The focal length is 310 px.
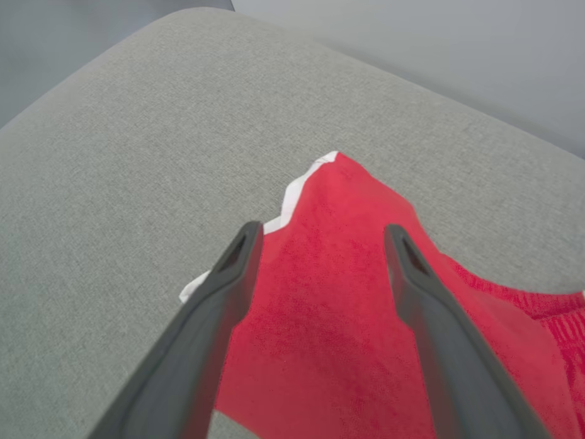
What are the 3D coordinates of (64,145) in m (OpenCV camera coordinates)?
(-0.225, -0.073, 0.324)

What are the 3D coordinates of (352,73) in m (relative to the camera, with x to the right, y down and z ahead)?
(0.060, -0.147, 0.300)

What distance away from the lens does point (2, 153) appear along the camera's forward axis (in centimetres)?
35.2

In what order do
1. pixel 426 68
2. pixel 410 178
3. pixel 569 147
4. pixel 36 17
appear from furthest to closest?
pixel 36 17, pixel 426 68, pixel 569 147, pixel 410 178

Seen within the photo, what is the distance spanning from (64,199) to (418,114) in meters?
0.316

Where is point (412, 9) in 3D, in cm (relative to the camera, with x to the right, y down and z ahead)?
(19.5, -34.7, 47.4)

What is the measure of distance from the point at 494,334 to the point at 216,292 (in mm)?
142

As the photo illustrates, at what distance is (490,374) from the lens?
0.056 m

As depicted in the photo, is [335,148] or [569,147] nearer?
[335,148]

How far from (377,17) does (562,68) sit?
318 mm

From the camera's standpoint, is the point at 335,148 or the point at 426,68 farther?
the point at 426,68

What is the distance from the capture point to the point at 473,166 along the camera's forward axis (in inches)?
8.58

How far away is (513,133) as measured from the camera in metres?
0.233

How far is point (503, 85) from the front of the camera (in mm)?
443

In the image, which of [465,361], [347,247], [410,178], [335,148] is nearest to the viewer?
[465,361]

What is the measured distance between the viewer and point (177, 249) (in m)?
0.230

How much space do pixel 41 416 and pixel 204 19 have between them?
444mm

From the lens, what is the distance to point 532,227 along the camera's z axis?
185 millimetres

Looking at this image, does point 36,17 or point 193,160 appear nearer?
point 193,160

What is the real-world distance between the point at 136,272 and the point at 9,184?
0.200 metres

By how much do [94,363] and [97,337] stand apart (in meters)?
0.016

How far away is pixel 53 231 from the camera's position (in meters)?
0.270

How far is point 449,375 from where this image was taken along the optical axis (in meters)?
0.058
